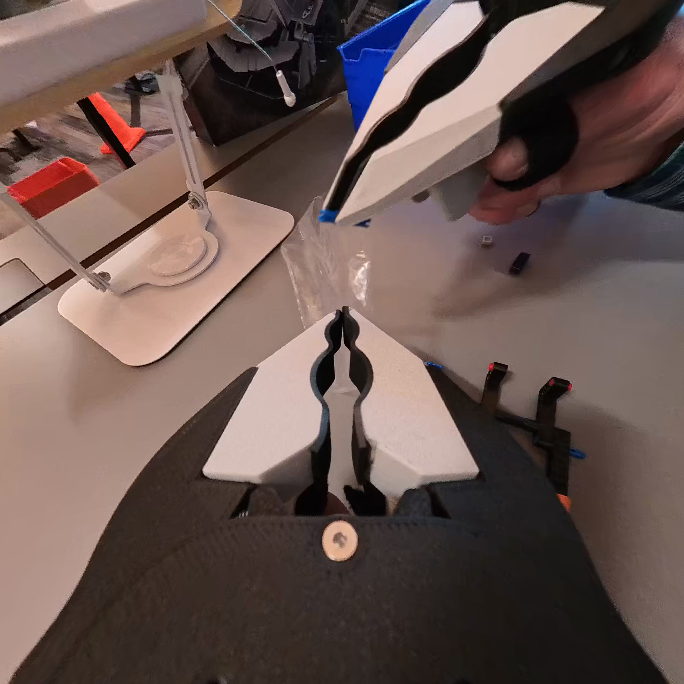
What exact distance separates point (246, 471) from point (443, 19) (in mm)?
185

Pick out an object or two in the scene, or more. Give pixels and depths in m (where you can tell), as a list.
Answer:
- blue pin [327,215]: 0.121 m
- clear plastic bag [329,266]
- black lego model [548,418]: 0.174 m

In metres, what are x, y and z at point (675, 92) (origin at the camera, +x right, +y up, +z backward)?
(0.136, 0.102, -0.117)

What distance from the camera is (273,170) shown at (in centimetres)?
39.7

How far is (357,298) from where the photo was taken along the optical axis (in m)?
0.255

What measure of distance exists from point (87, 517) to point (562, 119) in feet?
1.059

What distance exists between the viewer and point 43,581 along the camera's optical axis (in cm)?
16.9

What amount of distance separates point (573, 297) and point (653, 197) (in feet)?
0.253

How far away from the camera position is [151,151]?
228.4cm

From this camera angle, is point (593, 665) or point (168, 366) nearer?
point (593, 665)

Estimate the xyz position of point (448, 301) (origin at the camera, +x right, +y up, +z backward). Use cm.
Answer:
(9.0, 3.4, -24.2)

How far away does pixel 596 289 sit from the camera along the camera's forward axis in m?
0.231

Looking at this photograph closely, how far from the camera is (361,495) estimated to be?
173 mm

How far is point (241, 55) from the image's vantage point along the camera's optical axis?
1.328 ft

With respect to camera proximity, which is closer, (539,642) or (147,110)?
(539,642)

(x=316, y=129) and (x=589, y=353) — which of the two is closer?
(x=589, y=353)

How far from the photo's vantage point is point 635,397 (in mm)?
184

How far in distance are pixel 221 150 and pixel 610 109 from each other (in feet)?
1.627
